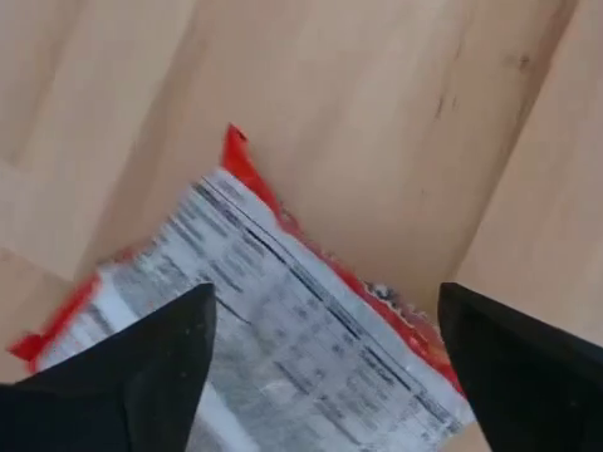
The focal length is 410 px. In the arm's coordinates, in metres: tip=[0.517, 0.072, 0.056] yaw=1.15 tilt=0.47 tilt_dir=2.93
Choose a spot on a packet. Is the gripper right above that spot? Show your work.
Packet: pixel (271, 339)
Spot straight below the gripper: (334, 288)
Error right in the picture: about -0.025 m
Error up in the picture: about -0.020 m
Picture right, in the arm's axes = (cos(yaw), sin(yaw)) = (cos(1.15), sin(1.15)) = (0.408, 0.913)
Picture up, in the arm's axes = (-sin(yaw), cos(yaw)) = (-0.913, 0.408)
Move = error right * picture right + error up * picture up = -0.025 * (0.408, 0.913) + (-0.020) * (-0.913, 0.408) = (0.008, -0.031) m
New position = tip + move = (0.517, 0.072) + (0.008, -0.031) = (0.525, 0.041) m
Length of the move = sqrt(0.008^2 + (-0.031)^2) = 0.032 m
Lined up (within 0.02 m)? 0.032 >= 0.02, so no
